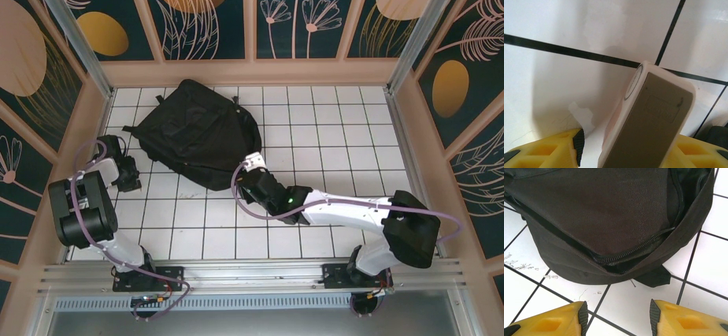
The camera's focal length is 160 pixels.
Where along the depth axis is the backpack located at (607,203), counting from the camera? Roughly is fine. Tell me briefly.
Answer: About 7 in from the camera.
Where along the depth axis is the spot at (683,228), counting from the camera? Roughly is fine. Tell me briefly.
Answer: About 6 in from the camera.
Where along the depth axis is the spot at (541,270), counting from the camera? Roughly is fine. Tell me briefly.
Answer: About 10 in from the camera.
